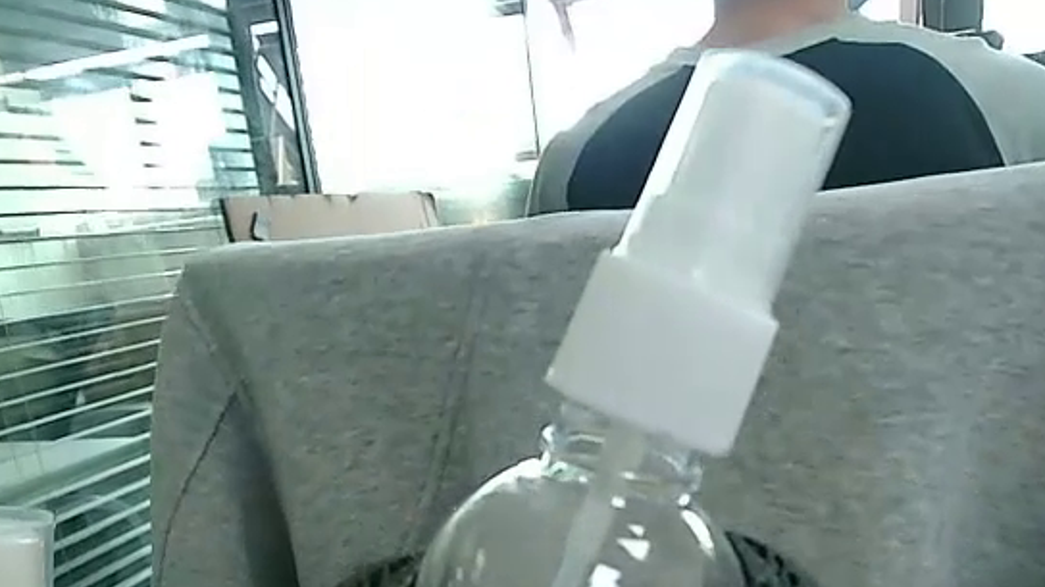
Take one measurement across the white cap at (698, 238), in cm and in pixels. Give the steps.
True span ≈ 1.8 cm
Edge pixels: (635, 213), (784, 273)
Span in pixels = √((784 − 635)² + (273 − 213)²) = 161 px
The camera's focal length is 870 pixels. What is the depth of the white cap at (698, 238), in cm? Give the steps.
Distance = focal length × true span ÷ span in pixels = 870 × 1.8 ÷ 161 = 9.7 cm
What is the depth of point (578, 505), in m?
0.10
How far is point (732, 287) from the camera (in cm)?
9.3
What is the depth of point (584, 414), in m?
0.10
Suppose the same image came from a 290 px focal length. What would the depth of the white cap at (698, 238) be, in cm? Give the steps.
Distance = focal length × true span ÷ span in pixels = 290 × 1.8 ÷ 161 = 3.2 cm
